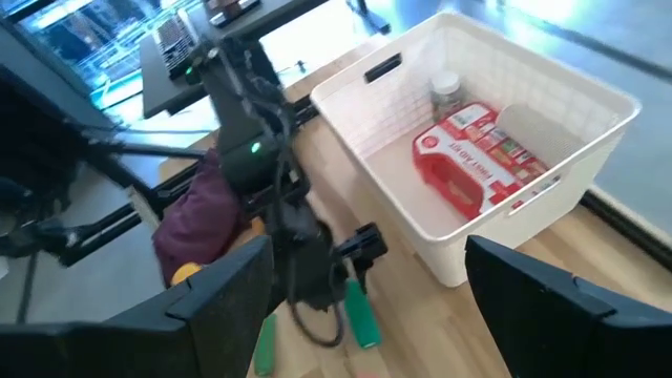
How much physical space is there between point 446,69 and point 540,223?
350mm

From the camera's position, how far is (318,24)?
3.00 m

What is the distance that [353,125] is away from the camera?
2.244ft

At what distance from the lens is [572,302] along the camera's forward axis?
2.52 inches

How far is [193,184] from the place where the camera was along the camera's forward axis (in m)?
0.82

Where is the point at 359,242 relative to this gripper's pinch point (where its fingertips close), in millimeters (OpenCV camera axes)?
(10, 54, 342)

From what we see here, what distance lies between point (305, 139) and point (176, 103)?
51.5 centimetres

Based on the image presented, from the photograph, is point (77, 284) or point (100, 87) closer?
point (77, 284)

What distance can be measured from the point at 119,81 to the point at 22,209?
149.4cm

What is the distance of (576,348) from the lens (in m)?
0.06

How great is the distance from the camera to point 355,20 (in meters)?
2.85

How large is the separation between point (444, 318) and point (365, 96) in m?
0.41

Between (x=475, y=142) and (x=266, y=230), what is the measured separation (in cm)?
41.2

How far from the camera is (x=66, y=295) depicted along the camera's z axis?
7.352 ft

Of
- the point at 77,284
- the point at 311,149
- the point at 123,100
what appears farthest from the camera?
the point at 123,100

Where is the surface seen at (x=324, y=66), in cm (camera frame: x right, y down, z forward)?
(-5.6, -35.8, 101.1)

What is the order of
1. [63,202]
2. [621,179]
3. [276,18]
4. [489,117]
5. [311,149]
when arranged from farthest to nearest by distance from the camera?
[63,202]
[621,179]
[276,18]
[311,149]
[489,117]

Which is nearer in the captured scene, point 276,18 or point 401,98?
point 401,98

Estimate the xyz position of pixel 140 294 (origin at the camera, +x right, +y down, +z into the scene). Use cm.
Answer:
(-123.8, 65.2, 205.9)

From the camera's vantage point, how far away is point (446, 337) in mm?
510

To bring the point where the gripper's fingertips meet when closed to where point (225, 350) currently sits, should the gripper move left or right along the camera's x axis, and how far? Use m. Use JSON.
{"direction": "left", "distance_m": 0.036}

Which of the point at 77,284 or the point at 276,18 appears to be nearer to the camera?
the point at 276,18

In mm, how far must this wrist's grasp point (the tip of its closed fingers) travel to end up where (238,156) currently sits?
296

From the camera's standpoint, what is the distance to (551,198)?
0.45 meters

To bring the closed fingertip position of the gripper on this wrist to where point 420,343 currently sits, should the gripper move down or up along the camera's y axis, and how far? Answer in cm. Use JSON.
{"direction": "down", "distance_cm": 22.0}

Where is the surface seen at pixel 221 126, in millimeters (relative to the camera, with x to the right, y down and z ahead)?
(-146, -72, 404)

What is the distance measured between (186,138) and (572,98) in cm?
96.0
